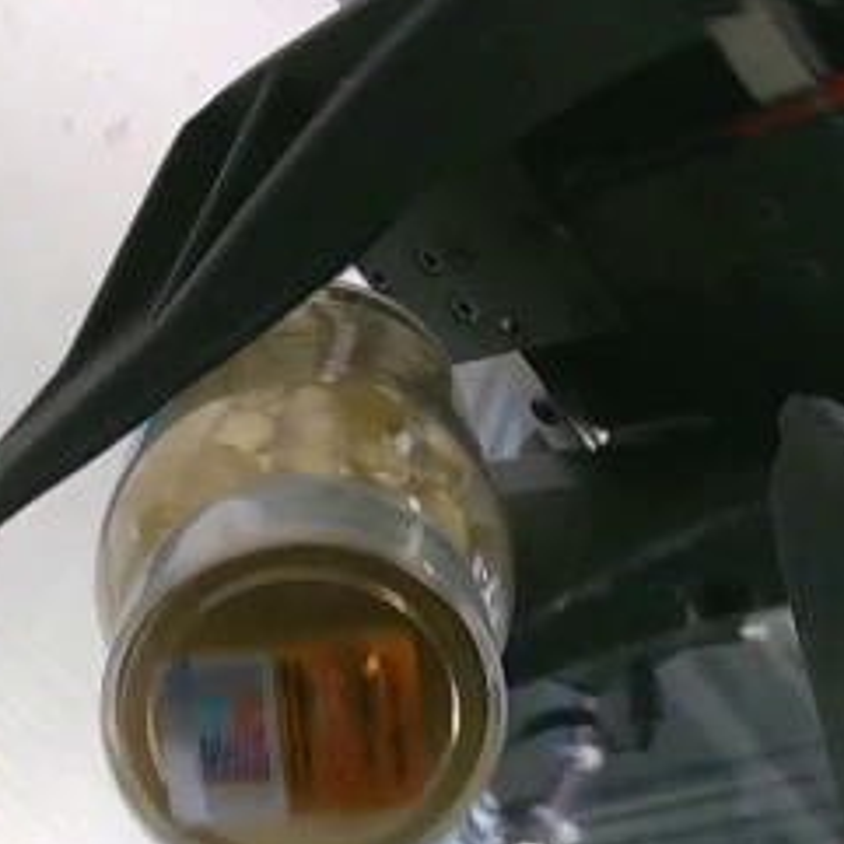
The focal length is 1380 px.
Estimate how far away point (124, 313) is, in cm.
20.4
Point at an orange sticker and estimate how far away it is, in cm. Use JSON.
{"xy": [348, 695], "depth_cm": 13.2}
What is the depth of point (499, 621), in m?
0.16
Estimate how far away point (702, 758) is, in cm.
66.9
